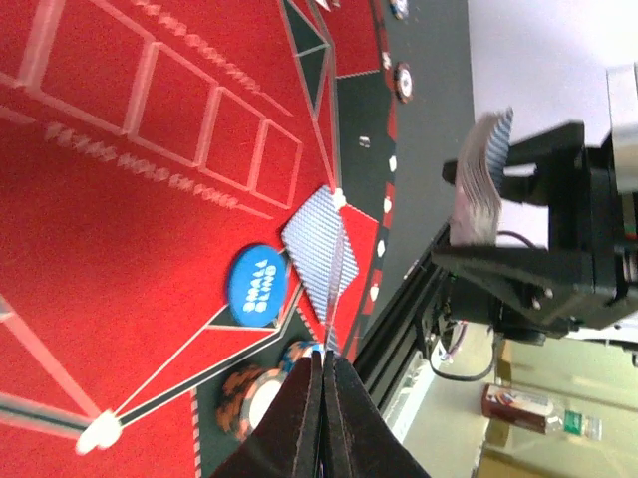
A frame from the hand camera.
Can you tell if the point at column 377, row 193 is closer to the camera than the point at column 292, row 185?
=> Nope.
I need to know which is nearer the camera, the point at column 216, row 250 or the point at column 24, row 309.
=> point at column 24, row 309
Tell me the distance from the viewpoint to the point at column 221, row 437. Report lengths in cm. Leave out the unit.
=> 21.4
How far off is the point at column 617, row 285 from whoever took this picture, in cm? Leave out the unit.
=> 18.5
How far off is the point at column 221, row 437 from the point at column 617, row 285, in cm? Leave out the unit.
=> 21.7
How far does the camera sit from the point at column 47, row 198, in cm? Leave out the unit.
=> 13.9
